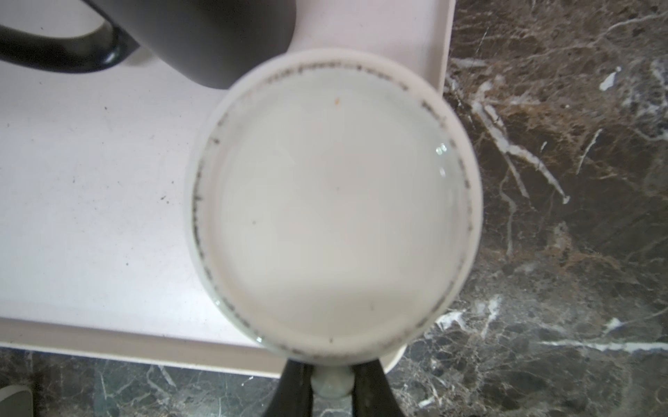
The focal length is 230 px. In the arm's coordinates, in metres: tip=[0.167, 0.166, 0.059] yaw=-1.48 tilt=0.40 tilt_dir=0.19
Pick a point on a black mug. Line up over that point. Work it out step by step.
Black mug: pixel (212, 38)
Spot straight below the gripper: (331, 339)
Offset right in the picture ≈ -0.048 m
Offset up in the picture ≈ 0.113 m
Picture right, in the arm's axes = (cos(yaw), sin(yaw)) = (cos(-1.48), sin(-1.48)) = (0.091, -0.996)
Picture up, in the arm's axes = (-sin(yaw), cos(yaw)) = (0.996, 0.091)
Move = offset right × picture right + offset up × picture up = -0.048 × (0.091, -0.996) + 0.113 × (0.996, 0.091) = (0.108, 0.058) m
New position = tip + move = (0.167, 0.166) + (0.108, 0.058) = (0.275, 0.224) m
Distance to move = √(0.108² + 0.058²) = 0.123 m
Lined up before moving (within 0.02 m)? 0.123 ≥ 0.02, so no
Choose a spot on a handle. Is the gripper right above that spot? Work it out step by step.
Handle: pixel (91, 52)
Spot straight below the gripper: (331, 339)
Offset right in the picture ≈ -0.115 m
Offset up in the picture ≈ 0.117 m
Picture right, in the arm's axes = (cos(yaw), sin(yaw)) = (cos(-1.48), sin(-1.48)) = (0.091, -0.996)
Picture up, in the arm's axes = (-sin(yaw), cos(yaw)) = (0.996, 0.091)
Move = offset right × picture right + offset up × picture up = -0.115 × (0.091, -0.996) + 0.117 × (0.996, 0.091) = (0.106, 0.125) m
New position = tip + move = (0.167, 0.166) + (0.106, 0.125) = (0.273, 0.291) m
Distance to move = √(0.106² + 0.125²) = 0.164 m
Lined up (within 0.02 m)? 0.164 ≥ 0.02, so no
